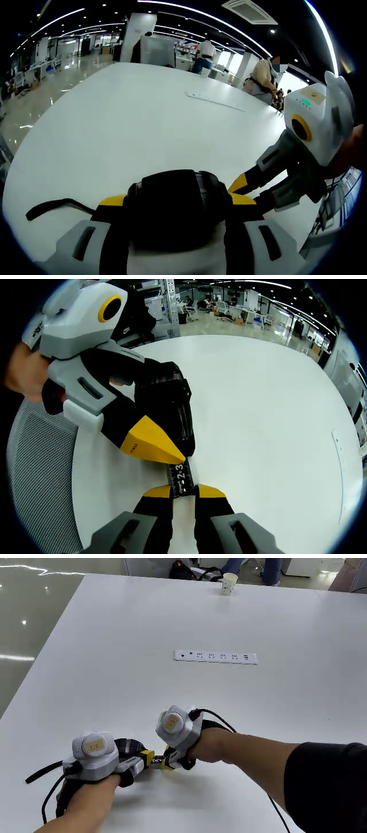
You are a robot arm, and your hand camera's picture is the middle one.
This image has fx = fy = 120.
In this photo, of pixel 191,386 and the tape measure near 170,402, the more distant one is pixel 191,386.
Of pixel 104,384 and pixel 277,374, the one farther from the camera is pixel 277,374.
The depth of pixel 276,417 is 15.7 cm.
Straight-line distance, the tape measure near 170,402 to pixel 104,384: 6.2 cm.
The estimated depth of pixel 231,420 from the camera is 16.1 cm.
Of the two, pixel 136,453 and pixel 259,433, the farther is pixel 259,433.
